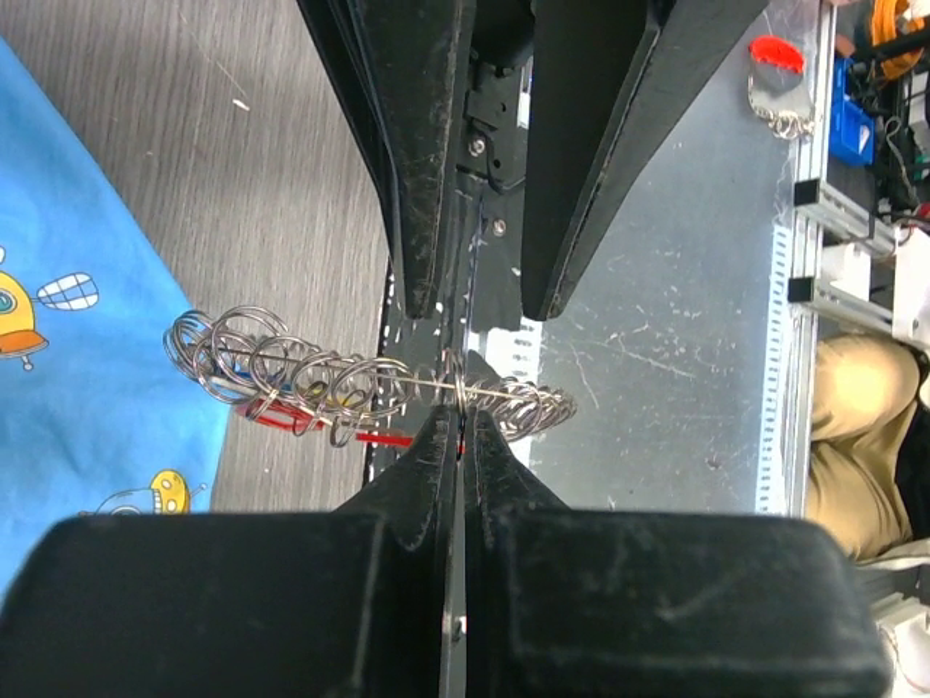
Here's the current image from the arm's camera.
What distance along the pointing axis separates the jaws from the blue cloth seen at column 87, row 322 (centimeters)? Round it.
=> 8 centimeters more.
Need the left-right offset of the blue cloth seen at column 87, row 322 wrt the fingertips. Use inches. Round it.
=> 6 inches left or so.
